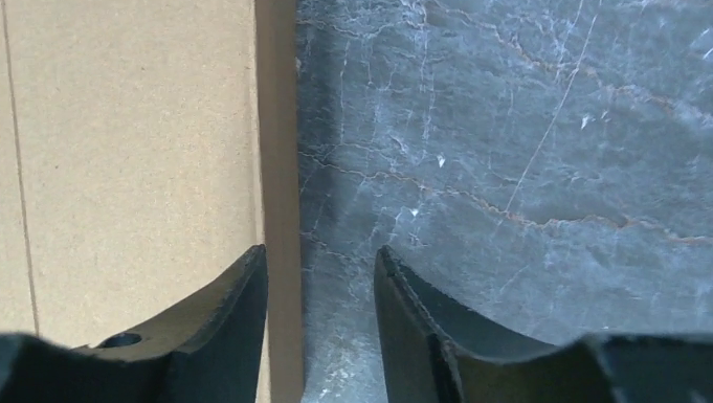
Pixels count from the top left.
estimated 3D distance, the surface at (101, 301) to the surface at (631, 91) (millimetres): 216
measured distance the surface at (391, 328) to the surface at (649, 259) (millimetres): 140
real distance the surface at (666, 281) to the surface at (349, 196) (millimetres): 132
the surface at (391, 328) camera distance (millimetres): 101
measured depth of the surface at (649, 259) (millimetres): 188
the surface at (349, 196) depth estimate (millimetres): 196
